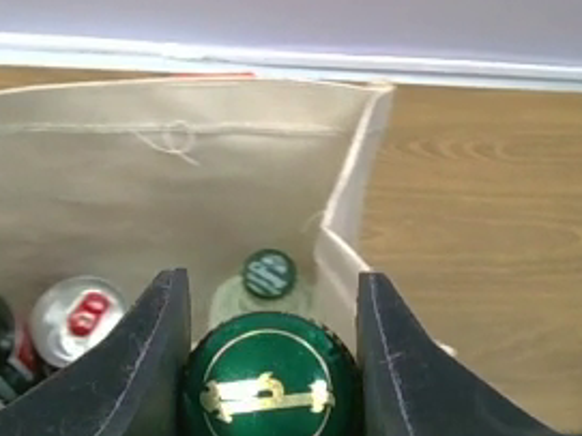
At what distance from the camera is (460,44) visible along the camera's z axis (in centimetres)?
69.3

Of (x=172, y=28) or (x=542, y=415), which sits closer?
(x=542, y=415)

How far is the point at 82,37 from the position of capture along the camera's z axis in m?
0.692

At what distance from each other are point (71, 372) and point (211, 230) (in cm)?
34.9

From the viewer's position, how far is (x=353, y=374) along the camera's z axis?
12.5 centimetres

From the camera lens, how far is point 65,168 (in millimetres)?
405

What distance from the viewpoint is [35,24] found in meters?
0.682

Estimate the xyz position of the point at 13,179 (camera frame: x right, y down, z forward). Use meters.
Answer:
(-0.134, -0.019, 0.410)

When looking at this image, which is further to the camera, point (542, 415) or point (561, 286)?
point (561, 286)

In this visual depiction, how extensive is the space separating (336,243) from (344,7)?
14.54 inches

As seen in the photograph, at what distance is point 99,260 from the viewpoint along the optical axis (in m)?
0.481

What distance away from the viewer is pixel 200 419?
119 mm

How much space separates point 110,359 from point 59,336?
352mm

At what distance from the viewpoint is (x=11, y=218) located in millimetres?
438

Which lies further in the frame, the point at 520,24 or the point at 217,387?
the point at 520,24

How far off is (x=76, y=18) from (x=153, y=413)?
2.058 feet

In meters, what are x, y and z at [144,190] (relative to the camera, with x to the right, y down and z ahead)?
(-0.071, -0.014, 0.415)

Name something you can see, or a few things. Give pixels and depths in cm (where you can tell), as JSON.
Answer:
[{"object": "green glass beverage bottle", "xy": [269, 404]}, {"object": "cream canvas bag", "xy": [52, 177], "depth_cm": 41.0}]
